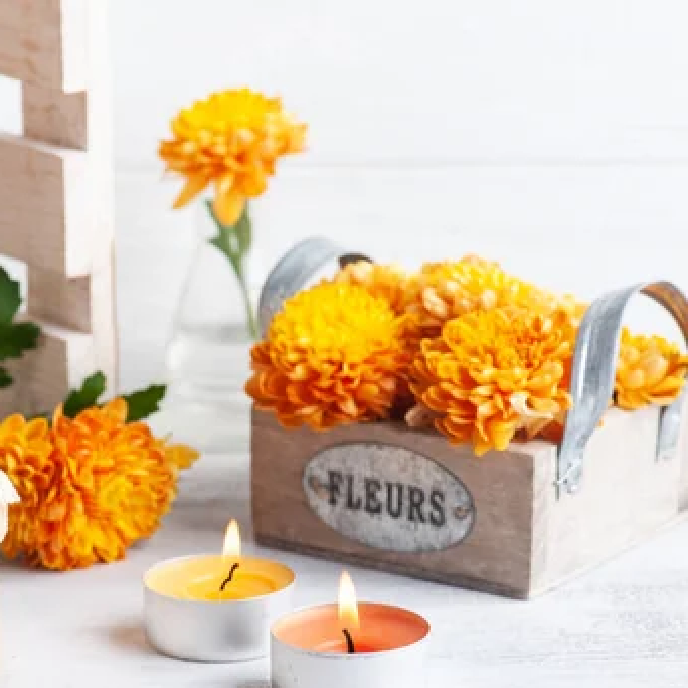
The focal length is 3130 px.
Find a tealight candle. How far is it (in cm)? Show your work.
Location: (349, 656)
Endpoints: (270, 660), (425, 654)
Size in pixels = √((425 − 270)² + (660 − 654)²) = 155 px
Real size ≈ 3.9 cm
Distance from the camera = focal length × real size / size in pixels = 3130 × 3.9 / 155 = 78.8 cm
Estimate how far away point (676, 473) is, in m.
0.920
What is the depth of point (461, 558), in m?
0.865
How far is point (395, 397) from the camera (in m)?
0.876
